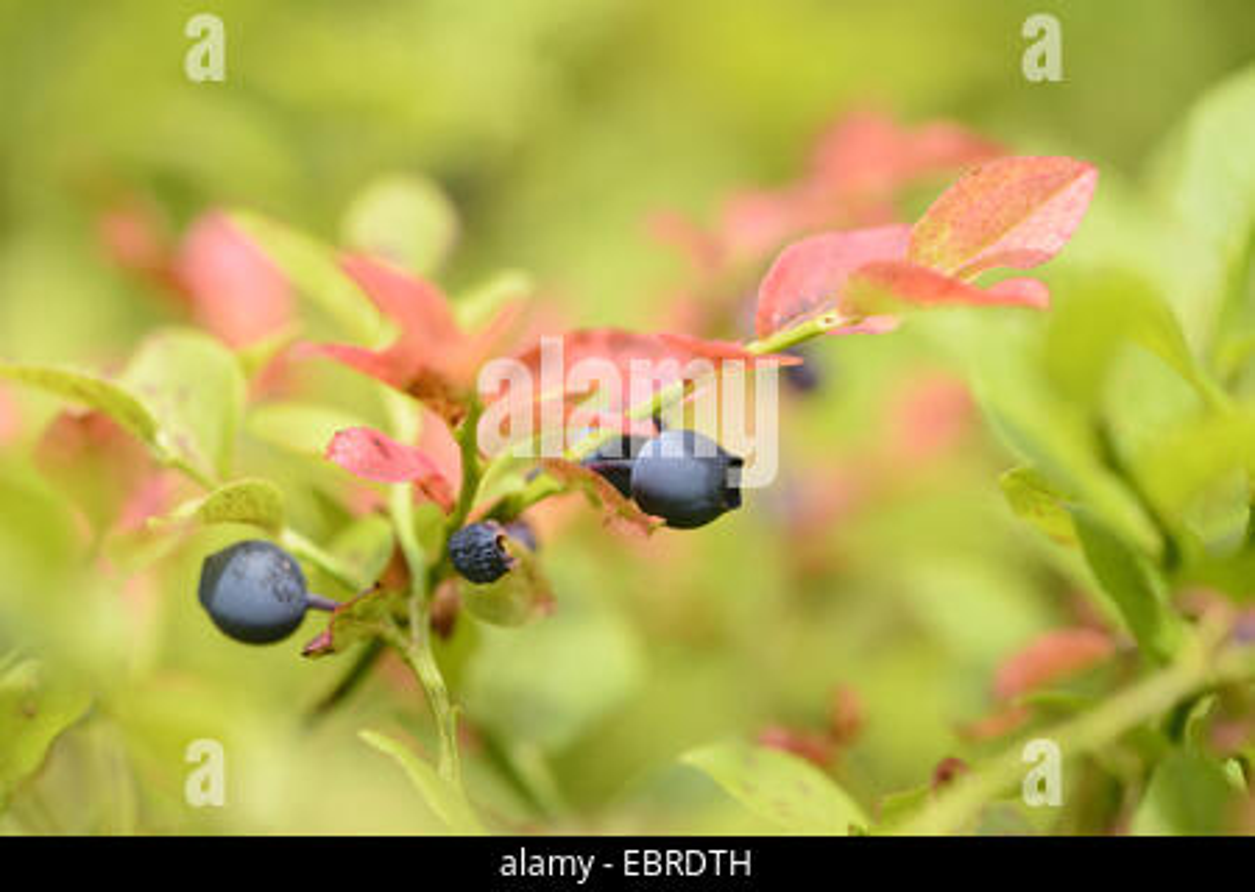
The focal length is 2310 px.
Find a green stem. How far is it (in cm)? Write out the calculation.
Position in the image: (662, 405)
Edges: (495, 511), (838, 313)
Size in the image = √((838 - 495)² + (511 - 313)²) = 396 px
Real size ≈ 2.7 cm
Depth = focal length × real size / size in the image = 2310 × 2.7 / 396 = 15.8 cm
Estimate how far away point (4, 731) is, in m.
0.156
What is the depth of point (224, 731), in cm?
16.2
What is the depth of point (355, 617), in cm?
15.5
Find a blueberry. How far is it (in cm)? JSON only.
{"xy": [255, 592], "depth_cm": 16.0}
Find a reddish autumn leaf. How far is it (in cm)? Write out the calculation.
Position in the image: (620, 366)
Edges: (483, 394), (793, 358)
Size in the image = √((793 - 483)² + (394 - 358)²) = 312 px
Real size ≈ 2.1 cm
Depth = focal length × real size / size in the image = 2310 × 2.1 / 312 = 15.5 cm
